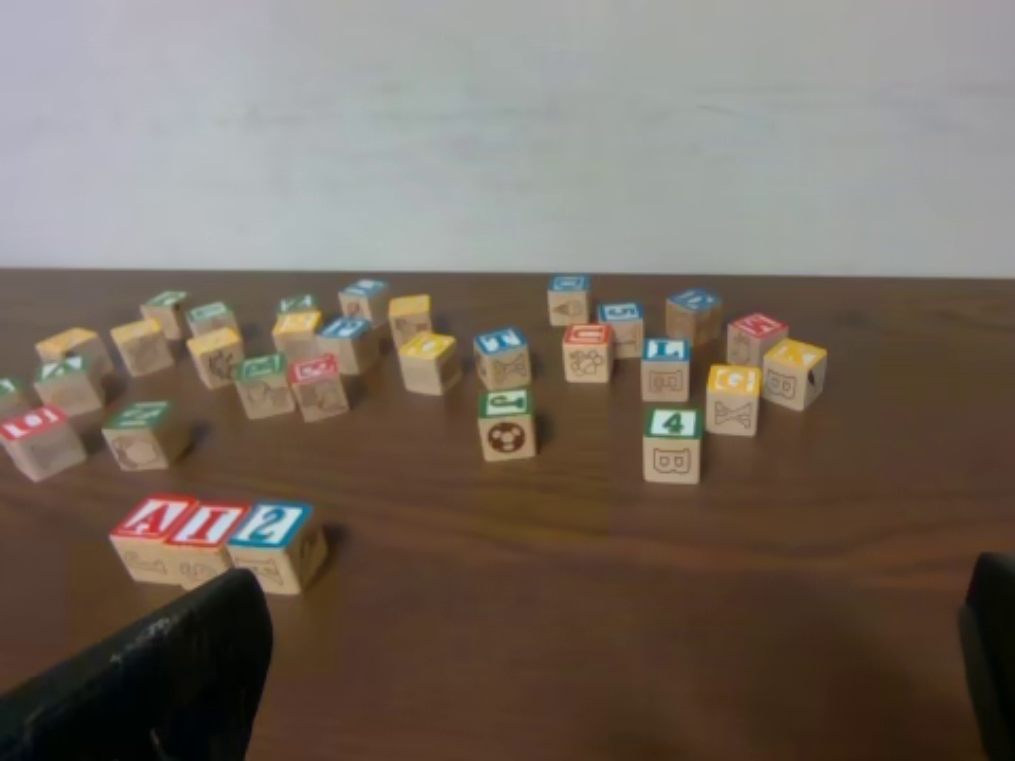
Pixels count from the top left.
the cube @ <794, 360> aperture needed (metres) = 0.036
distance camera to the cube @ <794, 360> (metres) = 0.419
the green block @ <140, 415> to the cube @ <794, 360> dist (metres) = 0.391
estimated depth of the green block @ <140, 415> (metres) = 0.401
